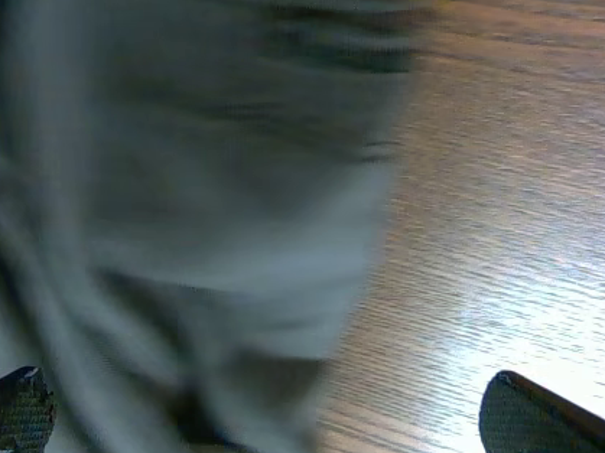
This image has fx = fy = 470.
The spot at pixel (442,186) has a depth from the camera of 149 mm.
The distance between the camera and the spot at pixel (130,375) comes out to 202 mm.
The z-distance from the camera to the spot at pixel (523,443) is 85 mm.
